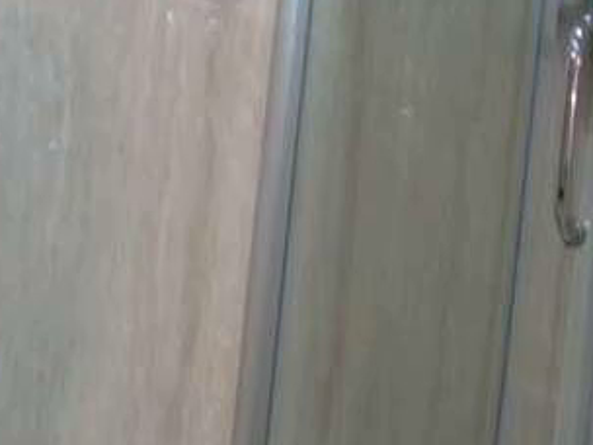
The distance from the camera to the spot at pixel [586, 434] is fifty-six centimetres.
The actual distance between the spot at pixel [586, 434] and the spot at pixel [318, 24] is close to fifty-three centimetres.
The spot at pixel [318, 24] has a depth from the camera of eighty-eight centimetres.
The spot at pixel [396, 53] sits seventy-nine centimetres from the camera.
Along the depth axis, the spot at pixel [281, 178] lies beyond the spot at pixel [2, 86] by eighteen centimetres.
The camera is separated from the spot at pixel [447, 6] by seventy-three centimetres.
